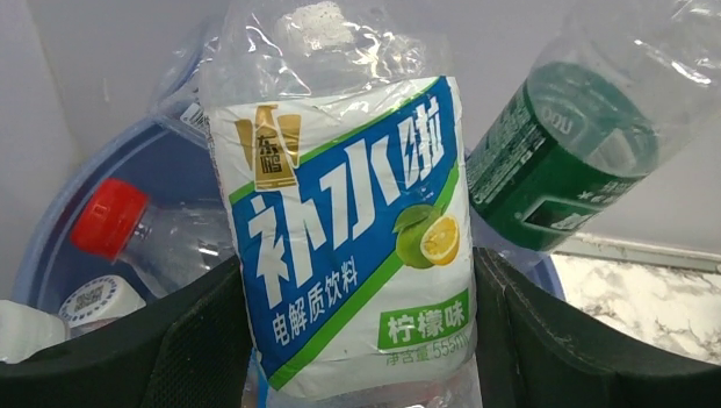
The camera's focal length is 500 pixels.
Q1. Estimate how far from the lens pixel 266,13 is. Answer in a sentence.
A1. Seen from the camera, pixel 266,13 lies at a depth of 4.4 in.

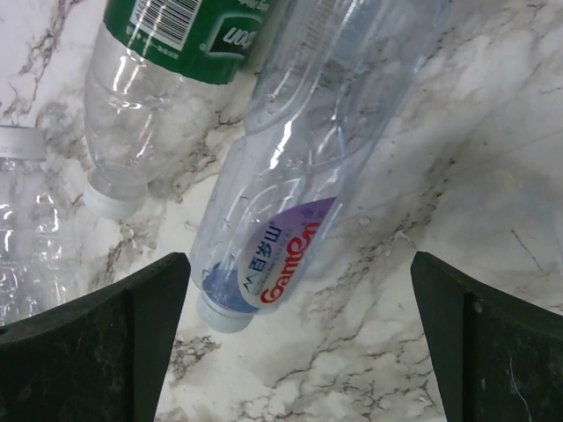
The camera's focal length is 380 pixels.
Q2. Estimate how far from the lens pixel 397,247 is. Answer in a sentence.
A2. Seen from the camera, pixel 397,247 lies at a depth of 7.2 in.

